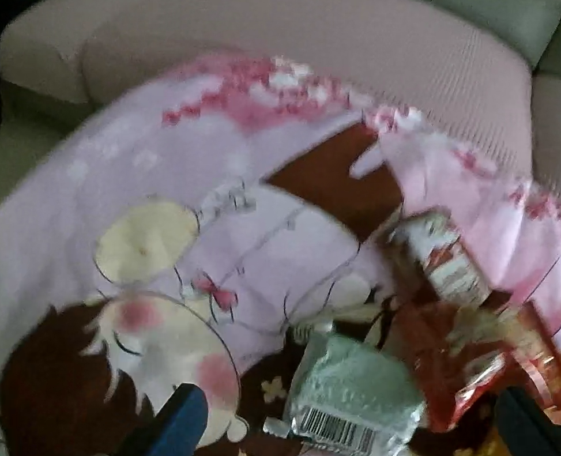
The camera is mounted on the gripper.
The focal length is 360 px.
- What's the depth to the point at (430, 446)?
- About 14.2 centimeters from the camera.
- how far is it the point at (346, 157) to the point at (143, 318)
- About 17.4 centimeters apart.
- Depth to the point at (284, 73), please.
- Close to 33.1 centimeters.
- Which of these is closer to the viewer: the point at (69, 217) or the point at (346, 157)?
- The point at (69, 217).
